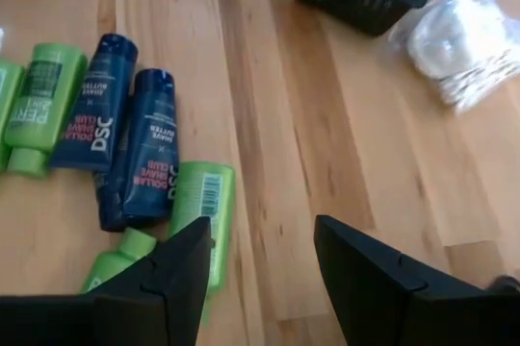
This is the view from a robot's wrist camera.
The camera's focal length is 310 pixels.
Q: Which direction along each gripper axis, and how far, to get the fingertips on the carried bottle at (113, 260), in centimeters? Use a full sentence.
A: The hand-frame displacement from the fingertips to the carried bottle at (113, 260) is 8.5 centimeters left, 5.8 centimeters down and 5.9 centimeters forward.
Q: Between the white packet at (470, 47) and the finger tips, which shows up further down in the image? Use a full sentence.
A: The finger tips are further down in the image.
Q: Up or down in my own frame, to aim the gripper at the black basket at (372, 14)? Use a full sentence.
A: To aim directly at the black basket at (372, 14), the end effector must shift, in its own frame, up.
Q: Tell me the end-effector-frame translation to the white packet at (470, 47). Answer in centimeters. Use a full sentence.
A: The hand-frame displacement from the fingertips to the white packet at (470, 47) is 16.3 centimeters right, 6.2 centimeters up and 15.5 centimeters forward.
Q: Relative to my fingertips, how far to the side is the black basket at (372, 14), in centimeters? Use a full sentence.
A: The left/right gap between the gripper fingers and the black basket at (372, 14) measures 9.1 centimeters right.
